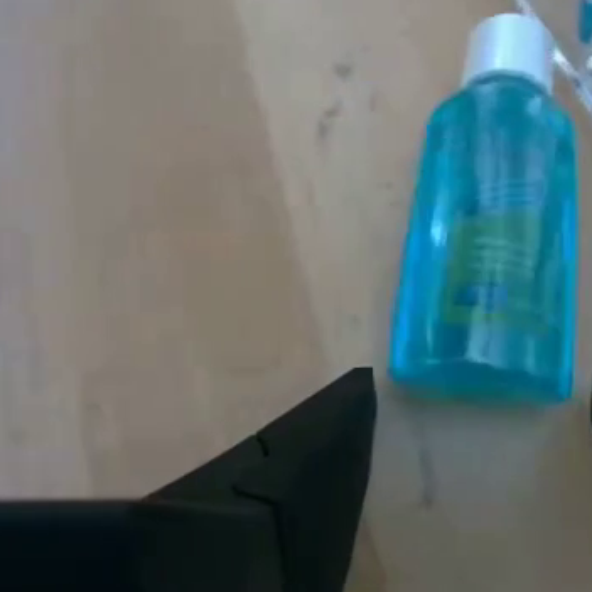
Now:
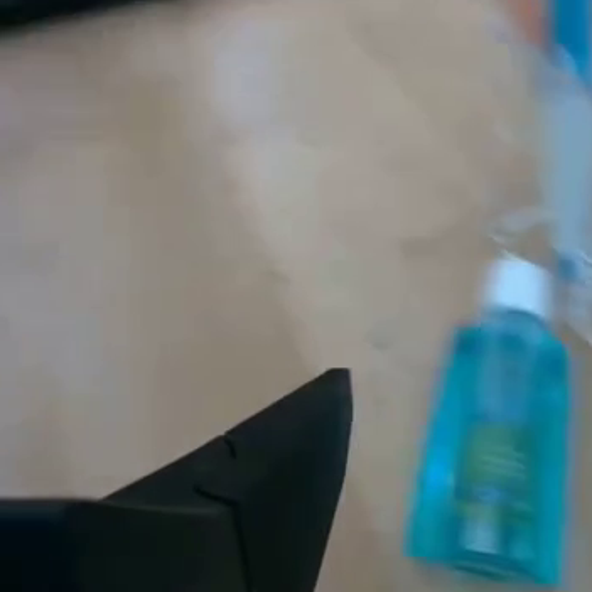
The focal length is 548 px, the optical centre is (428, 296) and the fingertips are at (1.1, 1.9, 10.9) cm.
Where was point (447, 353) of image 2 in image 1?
[435, 101]
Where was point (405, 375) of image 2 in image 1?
[377, 111]
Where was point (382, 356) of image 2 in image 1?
[354, 86]
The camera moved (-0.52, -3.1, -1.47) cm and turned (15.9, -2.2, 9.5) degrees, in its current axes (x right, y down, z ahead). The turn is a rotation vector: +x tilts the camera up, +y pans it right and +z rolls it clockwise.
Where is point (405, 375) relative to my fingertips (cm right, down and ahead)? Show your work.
Same point in image 1: (377, 111)
Lens distortion: small
Without the rotation = (377, 111) rotated by (-15.9, 2.2, -9.5) degrees = (384, 278)
Parallax in y = 278 - 375 = -97 px
Pixels from centre = 278 - 296 = -18 px
Depth = (focal length * move down - pixels from centre * move ahead) / parallax = (548 * (-3.1) - (-18) * (-1.47)) / (-97) = (-1698.8 - 26.46) / (-97) = -1725.26 / (-97) = 17.8 cm
Right of the camera = (x - centre x) * depth / focal length = (405 - 428) * 17.8 / 548 = -0.7 cm
Down from the camera = (y - centre y) * depth / focal length = (375 - 296) * 17.8 / 548 = 2.6 cm
From the fingertips = (right, down, depth) - fingertips = (-0.7, 2.6, 17.8) - (1.1, 1.9, 10.9) = (-1.8, 0.7, 6.9) cm
If I closed now, would that point be between the fingertips? no
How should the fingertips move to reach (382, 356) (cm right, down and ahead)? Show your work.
Same point in image 1: (354, 86)
Lens distortion: small
Without the rotation = (354, 86) rotated by (-15.9, 2.2, -9.5) degrees = (360, 260)
Parallax in y = 260 - 356 = -96 px
Pixels from centre = 260 - 296 = -36 px
Depth = (focal length * move down - pixels from centre * move ahead) / parallax = (548 * (-3.1) - (-36) * (-1.47)) / (-96) = (-1698.8 - 52.92) / (-96) = -1751.72 / (-96) = 18.2 cm
Right of the camera = (x - centre x) * depth / focal length = (382 - 428) * 18.2 / 548 = -1.5 cm
Down from the camera = (y - centre y) * depth / focal length = (356 - 296) * 18.2 / 548 = 2.0 cm
From the fingertips = (right, down, depth) - fingertips = (-1.5, 2.0, 18.2) - (1.1, 1.9, 10.9) = (-2.6, 0.1, 7.3) cm
If I closed now, would that point be between the fingertips? no
